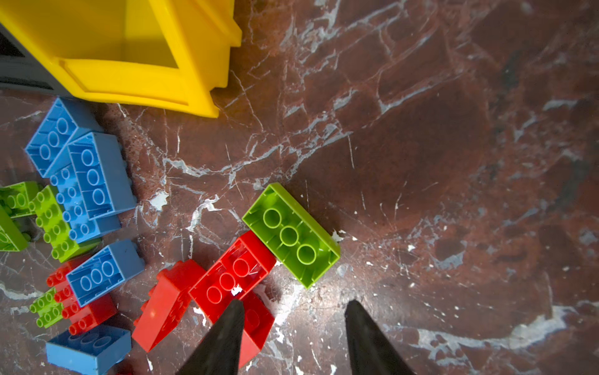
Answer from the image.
Input: The yellow container at column 144, row 52, left or right of the fingertips, and how much? In cm, please. Tell me briefly.
Output: 12.5 centimeters left.
Input: does the gripper need to shift right to line up with the blue brick at column 69, row 121
(yes/no)
Output: No.
Input: How far ahead of your fingertips is the yellow container at column 144, row 52, counting only the way the gripper faces? In cm, please. Tell me briefly.
Output: Close to 14.1 centimeters.
Input: How big is the gap between the gripper tips and the lime green lego at column 290, row 232? In cm, please. Tell me briefly.
Output: Roughly 5.8 centimeters.
Input: wrist cam says up or down from the gripper's centerline for the blue brick at column 69, row 121? Tell me briefly.
Output: I'd say up.
Input: How far forward, along the gripper's axis, is the blue brick at column 69, row 121 from the tips of the jaws? In cm, please. Tell me briefly.
Output: 12.2 centimeters more.
Input: Homework: given the wrist camera view, must the robot's hand move up or down to point directly at the yellow container at column 144, row 52? Tell me briefly.
Output: Direction: up.
